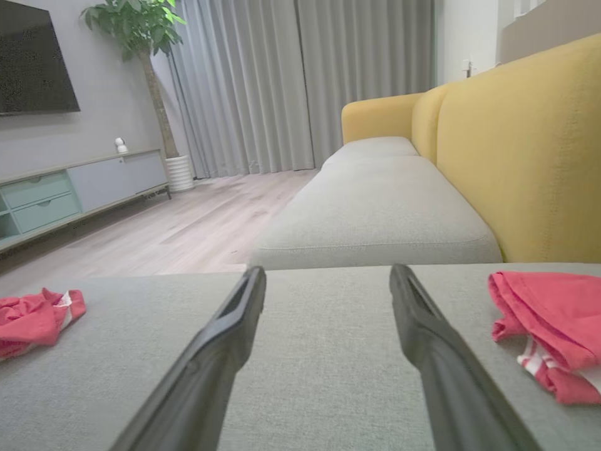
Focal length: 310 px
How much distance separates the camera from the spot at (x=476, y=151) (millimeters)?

Depth: 846 millimeters.

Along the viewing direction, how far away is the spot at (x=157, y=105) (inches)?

137 inches, roughly.

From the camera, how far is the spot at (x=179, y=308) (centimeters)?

Somewhere near 41 centimeters.

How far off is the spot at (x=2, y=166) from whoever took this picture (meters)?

2.19 meters.

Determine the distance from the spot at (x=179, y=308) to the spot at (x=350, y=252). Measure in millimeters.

They're about 361 millimeters apart.

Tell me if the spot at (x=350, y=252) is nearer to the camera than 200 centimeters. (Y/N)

Y

